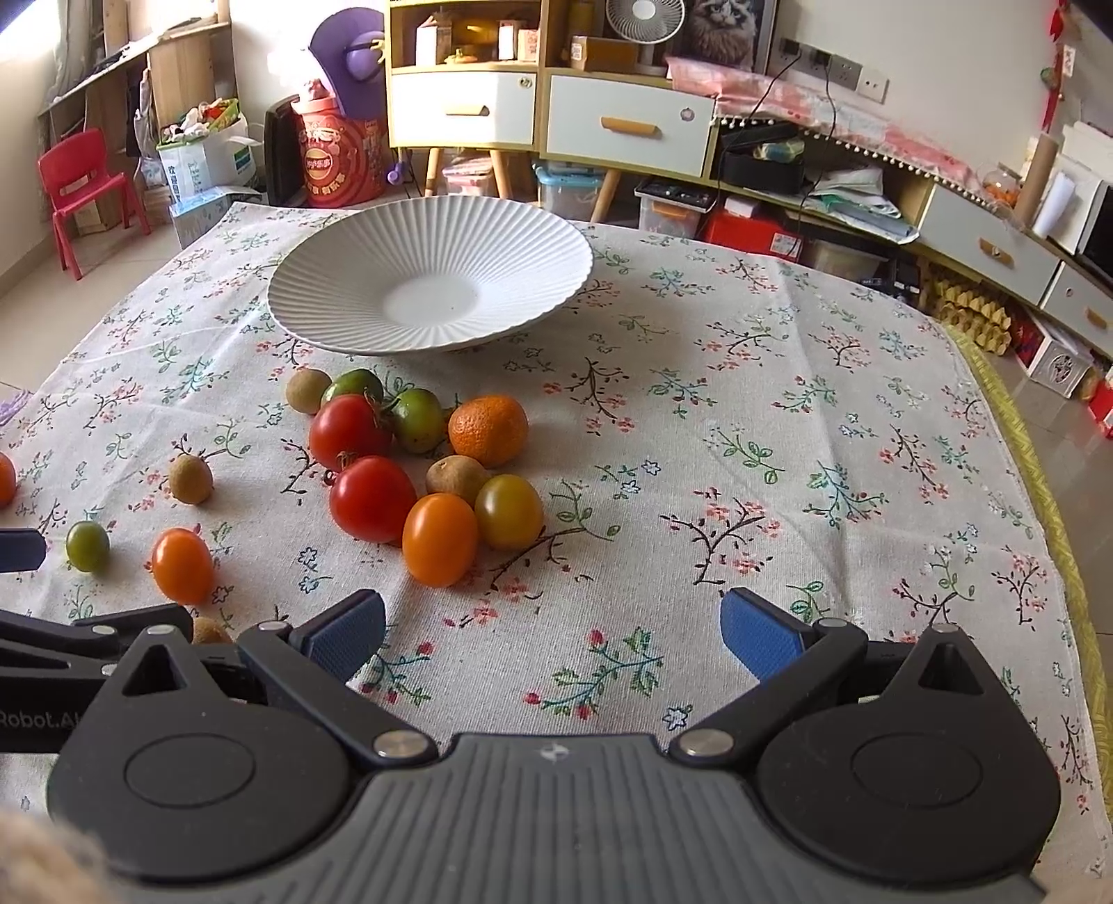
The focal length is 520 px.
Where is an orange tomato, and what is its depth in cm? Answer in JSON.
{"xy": [442, 528], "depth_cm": 19.5}
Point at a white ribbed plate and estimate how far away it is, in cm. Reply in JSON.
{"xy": [450, 271], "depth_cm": 35.6}
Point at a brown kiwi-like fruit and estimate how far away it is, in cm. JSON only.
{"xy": [191, 478], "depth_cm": 21.4}
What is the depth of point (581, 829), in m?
0.042
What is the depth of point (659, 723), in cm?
17.0
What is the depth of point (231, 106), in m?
1.102
